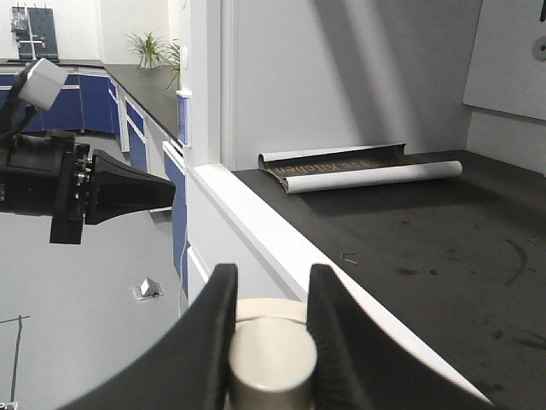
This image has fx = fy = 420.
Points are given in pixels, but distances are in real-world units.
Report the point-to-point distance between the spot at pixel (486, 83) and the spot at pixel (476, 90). A string stretched from the spot at pixel (486, 83) to the spot at pixel (476, 90) would measure 3.5 centimetres.
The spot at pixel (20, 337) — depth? The spot at pixel (20, 337) appears at a camera distance of 166.8 centimetres.
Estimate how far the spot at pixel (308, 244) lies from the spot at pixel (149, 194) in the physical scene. The straight-line distance between the spot at pixel (149, 194) and the spot at pixel (308, 244) is 29.4 centimetres.
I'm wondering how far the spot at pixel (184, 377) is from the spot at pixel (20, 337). From the spot at pixel (20, 337) to the spot at pixel (184, 377) it is 195.8 centimetres.
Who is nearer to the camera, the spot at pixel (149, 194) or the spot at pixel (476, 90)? Depth-wise, of the spot at pixel (149, 194) and the spot at pixel (476, 90), the nearer is the spot at pixel (149, 194).
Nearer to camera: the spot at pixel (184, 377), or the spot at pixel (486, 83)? Of the spot at pixel (184, 377) and the spot at pixel (486, 83), the shallower in depth is the spot at pixel (184, 377).
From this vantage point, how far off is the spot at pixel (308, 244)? From where the picture was taken, the spot at pixel (308, 244) is about 60.9 centimetres away.
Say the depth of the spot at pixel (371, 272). Measured from the camera, the spot at pixel (371, 272) is 57.8 centimetres away.
